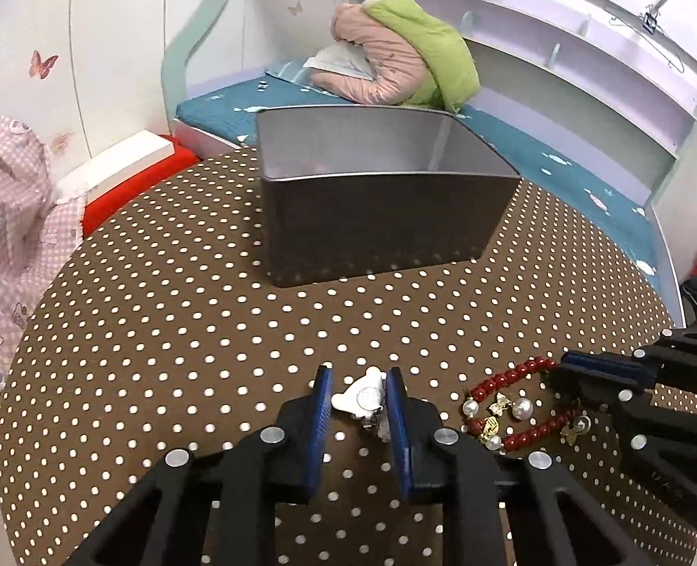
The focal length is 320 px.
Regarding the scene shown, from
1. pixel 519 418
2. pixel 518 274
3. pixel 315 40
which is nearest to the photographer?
pixel 519 418

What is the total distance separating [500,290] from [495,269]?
18mm

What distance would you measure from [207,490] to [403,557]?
0.280ft

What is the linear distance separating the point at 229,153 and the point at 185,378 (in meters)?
0.22

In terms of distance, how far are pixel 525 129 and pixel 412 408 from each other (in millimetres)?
1694

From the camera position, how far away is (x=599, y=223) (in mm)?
819

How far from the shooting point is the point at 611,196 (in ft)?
3.32

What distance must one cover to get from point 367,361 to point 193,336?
89mm

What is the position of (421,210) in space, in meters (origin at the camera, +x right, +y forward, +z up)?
(0.037, 0.153, 0.037)

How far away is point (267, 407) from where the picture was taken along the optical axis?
12.7 centimetres

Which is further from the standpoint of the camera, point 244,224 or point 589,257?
point 589,257

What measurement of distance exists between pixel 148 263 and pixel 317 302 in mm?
115

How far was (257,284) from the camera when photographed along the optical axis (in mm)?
170

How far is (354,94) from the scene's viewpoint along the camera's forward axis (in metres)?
1.13

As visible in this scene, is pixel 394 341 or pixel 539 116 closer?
pixel 394 341

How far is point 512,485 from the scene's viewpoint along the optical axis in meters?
0.06

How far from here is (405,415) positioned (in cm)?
8.7

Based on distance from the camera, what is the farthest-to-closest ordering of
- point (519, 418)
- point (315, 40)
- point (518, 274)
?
point (315, 40) > point (518, 274) > point (519, 418)

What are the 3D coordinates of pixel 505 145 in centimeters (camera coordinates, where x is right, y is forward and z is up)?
(64.0, 108.8, 57.6)

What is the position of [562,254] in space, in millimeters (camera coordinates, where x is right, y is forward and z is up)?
(183, 223, 27)

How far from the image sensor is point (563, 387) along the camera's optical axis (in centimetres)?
14.1

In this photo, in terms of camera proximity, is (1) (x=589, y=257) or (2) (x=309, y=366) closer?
(2) (x=309, y=366)

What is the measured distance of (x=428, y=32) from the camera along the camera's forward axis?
3.092ft
